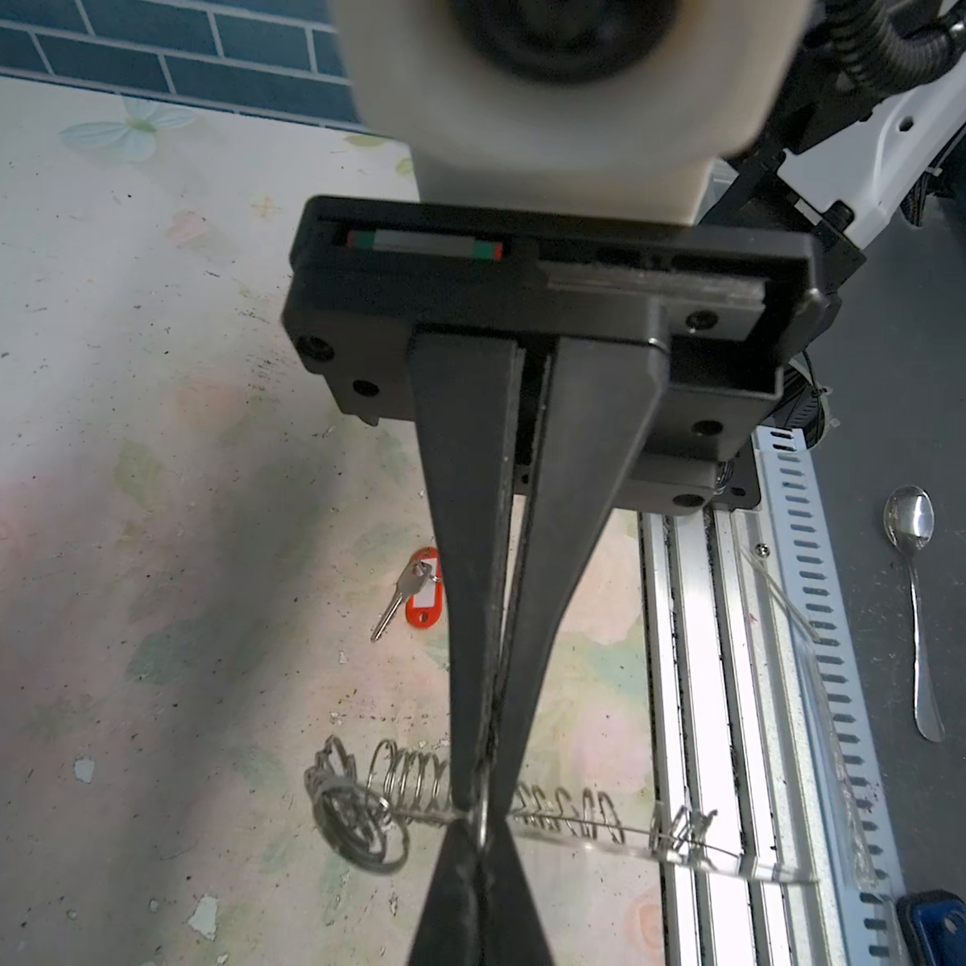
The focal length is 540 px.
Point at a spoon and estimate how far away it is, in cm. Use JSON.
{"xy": [910, 511], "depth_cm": 38.1}
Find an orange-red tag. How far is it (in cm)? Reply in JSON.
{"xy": [422, 608], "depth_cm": 32.6}
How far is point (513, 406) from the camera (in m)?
0.098
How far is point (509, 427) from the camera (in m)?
0.098
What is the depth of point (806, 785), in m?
0.311
